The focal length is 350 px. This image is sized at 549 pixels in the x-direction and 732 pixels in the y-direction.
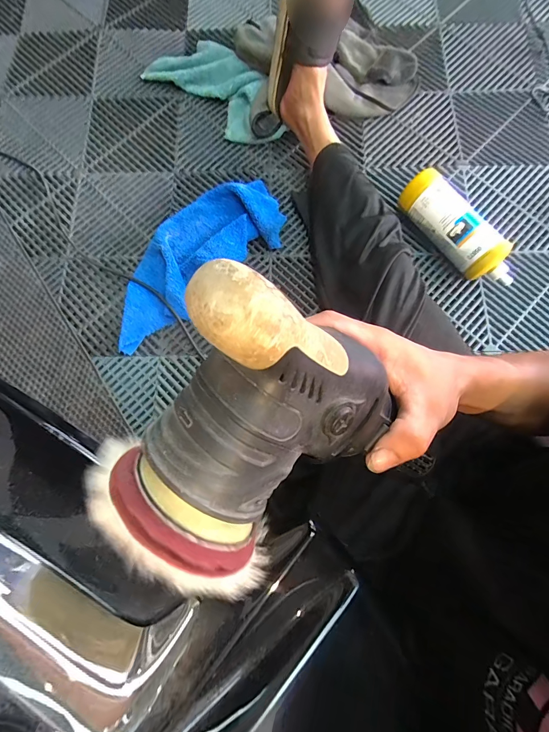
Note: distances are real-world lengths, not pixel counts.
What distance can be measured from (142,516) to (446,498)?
0.360 meters

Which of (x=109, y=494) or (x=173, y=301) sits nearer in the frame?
(x=109, y=494)

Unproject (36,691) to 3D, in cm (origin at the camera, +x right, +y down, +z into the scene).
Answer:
(-11.3, 15.5, 17.1)

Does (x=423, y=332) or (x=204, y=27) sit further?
(x=204, y=27)

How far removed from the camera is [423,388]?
0.748ft

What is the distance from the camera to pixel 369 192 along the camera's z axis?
0.585m

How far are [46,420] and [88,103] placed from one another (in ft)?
2.800

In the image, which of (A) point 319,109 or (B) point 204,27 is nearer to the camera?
(A) point 319,109

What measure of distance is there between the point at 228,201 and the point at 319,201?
0.180 metres

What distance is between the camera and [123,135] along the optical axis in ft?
2.389

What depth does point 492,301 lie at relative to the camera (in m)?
0.622

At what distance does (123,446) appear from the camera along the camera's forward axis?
0.663 ft

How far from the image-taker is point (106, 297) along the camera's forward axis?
0.654m

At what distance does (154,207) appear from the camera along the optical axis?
0.697 m

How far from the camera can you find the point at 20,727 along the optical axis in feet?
0.539

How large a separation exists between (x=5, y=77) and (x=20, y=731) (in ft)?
3.619

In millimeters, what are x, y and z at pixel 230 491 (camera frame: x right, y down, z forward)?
(-20, 57, 160)

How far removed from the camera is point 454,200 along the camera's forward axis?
58.0cm

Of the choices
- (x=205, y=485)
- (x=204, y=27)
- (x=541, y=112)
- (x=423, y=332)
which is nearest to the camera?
(x=205, y=485)

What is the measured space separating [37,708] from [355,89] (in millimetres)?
939

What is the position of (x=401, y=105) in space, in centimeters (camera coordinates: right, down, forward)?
(26.4, -54.1, 69.9)

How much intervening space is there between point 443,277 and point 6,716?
726mm

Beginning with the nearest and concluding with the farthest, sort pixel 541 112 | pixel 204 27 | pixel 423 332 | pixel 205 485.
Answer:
pixel 205 485
pixel 423 332
pixel 541 112
pixel 204 27
